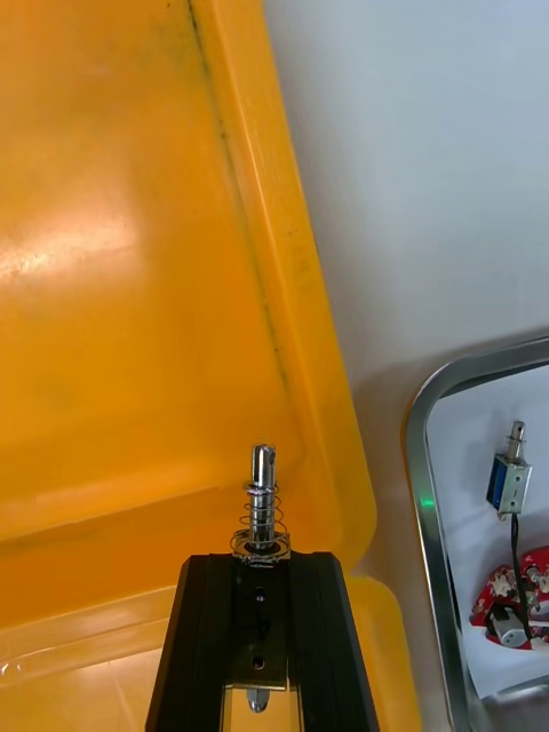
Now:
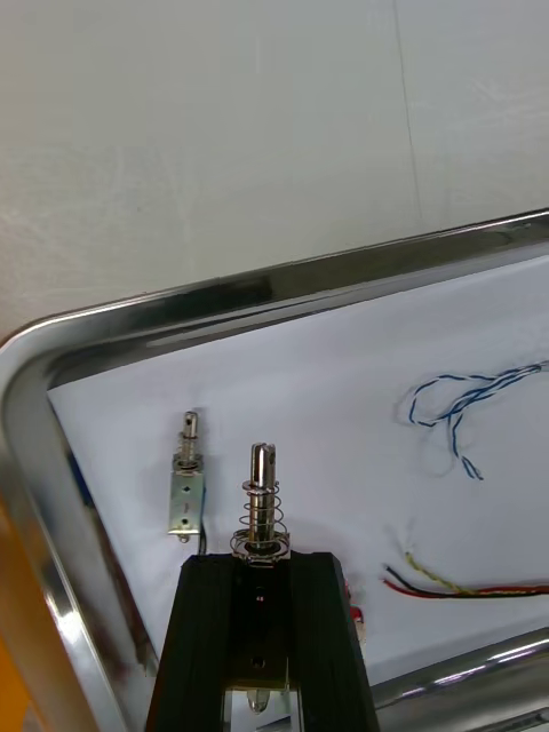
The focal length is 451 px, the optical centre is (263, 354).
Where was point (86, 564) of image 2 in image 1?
[442, 533]
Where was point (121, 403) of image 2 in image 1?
[466, 414]
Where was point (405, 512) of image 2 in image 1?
out of view
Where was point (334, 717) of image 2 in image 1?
on the gripper
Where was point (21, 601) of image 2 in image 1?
[369, 562]
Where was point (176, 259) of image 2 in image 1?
[515, 310]
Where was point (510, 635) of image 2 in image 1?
out of view
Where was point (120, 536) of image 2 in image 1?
[448, 515]
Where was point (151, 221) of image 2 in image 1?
[502, 284]
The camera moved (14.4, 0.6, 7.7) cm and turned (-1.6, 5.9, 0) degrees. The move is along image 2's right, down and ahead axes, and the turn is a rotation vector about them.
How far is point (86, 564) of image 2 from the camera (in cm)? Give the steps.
Match in image 1: (442, 533)
Lens distortion: small
Corrected for the turn = (442, 533) rotated by (1.6, -5.9, 0) degrees = (389, 513)
Parallax in x = 389 − 86 = 303 px
Pixels from centre = 389 − 263 = 126 px
Depth = (focal length × move right − pixels from centre × move ahead) ÷ parallax = (451 × 14.4 − 126 × 7.7) ÷ 303 = (6494.4 − 970.2) ÷ 303 = 5524.2 ÷ 303 = 18.2 cm
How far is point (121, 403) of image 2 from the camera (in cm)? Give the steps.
Match in image 1: (466, 414)
Lens distortion: small
Corrected for the turn = (466, 414) rotated by (1.6, -5.9, 0) degrees = (412, 399)
Parallax in x = 412 − 121 = 291 px
Pixels from centre = 412 − 263 = 149 px
Depth = (focal length × move right − pixels from centre × move ahead) ÷ parallax = (451 × 14.4 − 149 × 7.7) ÷ 291 = (6494.4 − 1147.3) ÷ 291 = 5347.1 ÷ 291 = 18.4 cm
